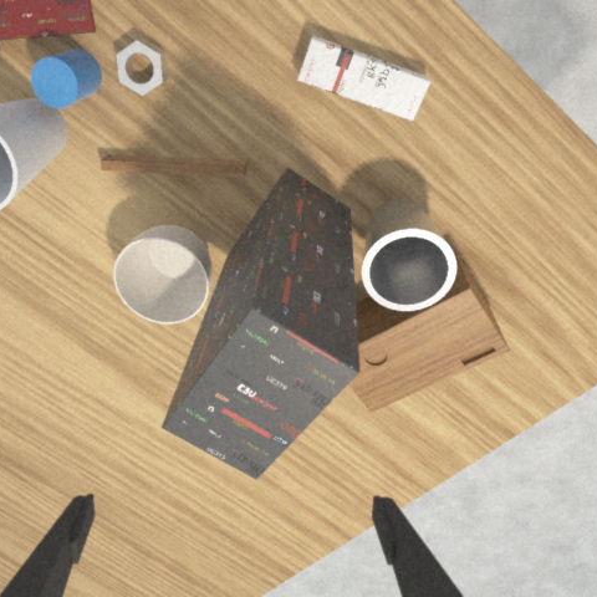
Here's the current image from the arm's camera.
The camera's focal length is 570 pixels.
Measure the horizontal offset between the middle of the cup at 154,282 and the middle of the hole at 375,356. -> 17.7 cm
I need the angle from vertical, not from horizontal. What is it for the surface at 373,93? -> 90°
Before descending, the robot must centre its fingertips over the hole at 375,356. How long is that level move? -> 15.9 cm
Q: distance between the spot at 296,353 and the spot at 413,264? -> 20.8 cm
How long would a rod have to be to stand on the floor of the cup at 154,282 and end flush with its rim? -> 5.2 cm
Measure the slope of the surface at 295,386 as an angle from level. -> 0°
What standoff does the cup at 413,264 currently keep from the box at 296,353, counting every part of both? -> 1.0 cm
